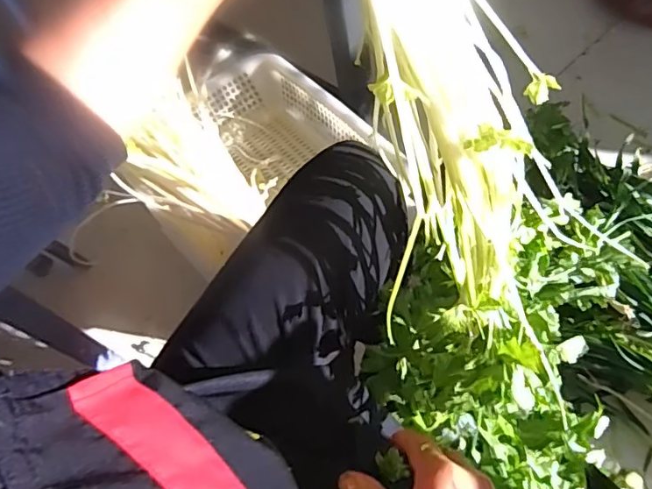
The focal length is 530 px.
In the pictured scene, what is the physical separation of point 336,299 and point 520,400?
0.18 m

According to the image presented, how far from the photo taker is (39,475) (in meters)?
0.23

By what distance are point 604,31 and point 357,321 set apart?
106.9 centimetres

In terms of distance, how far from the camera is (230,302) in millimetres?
498

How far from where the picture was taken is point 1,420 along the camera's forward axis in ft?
0.76

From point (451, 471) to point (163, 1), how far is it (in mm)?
351

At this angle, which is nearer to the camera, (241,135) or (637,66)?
(241,135)

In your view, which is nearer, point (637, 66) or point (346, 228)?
point (346, 228)

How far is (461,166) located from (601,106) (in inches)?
38.42

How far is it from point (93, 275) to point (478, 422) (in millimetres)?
793

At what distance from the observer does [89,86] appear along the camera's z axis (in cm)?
38.6

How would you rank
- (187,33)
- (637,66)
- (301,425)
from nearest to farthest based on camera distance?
(187,33)
(301,425)
(637,66)

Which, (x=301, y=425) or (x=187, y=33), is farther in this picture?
(x=301, y=425)

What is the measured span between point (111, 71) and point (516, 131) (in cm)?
28.3

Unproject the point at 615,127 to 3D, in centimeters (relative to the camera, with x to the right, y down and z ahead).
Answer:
(62.6, -25.1, 106.5)

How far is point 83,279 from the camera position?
3.690 feet

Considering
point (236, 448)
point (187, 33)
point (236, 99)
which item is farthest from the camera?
point (236, 99)

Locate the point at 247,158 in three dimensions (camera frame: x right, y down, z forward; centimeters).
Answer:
(-14.3, -16.4, 101.7)

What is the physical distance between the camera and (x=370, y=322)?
63.3 centimetres

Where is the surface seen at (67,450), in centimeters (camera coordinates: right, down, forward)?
(-10.5, 8.4, 24.9)

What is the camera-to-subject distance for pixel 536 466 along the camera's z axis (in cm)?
71.3

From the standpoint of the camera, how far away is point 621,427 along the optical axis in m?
0.78

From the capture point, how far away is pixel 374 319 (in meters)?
0.63
